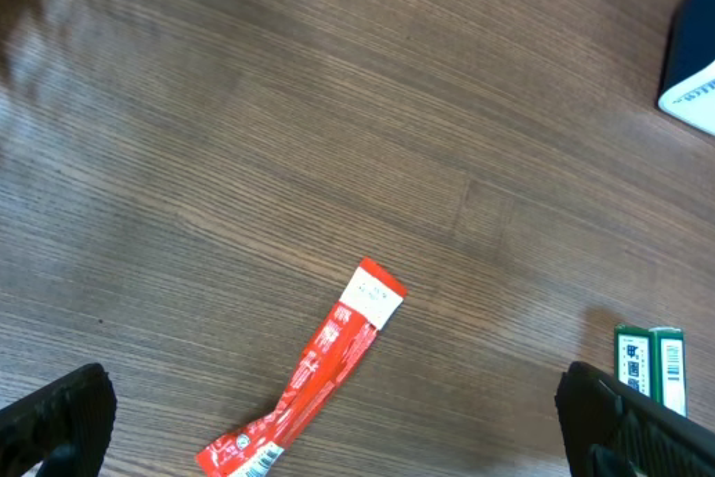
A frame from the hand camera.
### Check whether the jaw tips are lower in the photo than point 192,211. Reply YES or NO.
YES

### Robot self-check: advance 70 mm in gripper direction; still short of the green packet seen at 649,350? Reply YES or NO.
YES

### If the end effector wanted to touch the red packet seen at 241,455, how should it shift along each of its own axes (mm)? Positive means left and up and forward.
[51, -140, 90]

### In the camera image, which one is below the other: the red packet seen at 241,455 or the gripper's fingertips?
the red packet seen at 241,455

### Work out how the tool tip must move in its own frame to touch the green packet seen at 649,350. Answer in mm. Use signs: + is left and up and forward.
[-207, -131, 161]

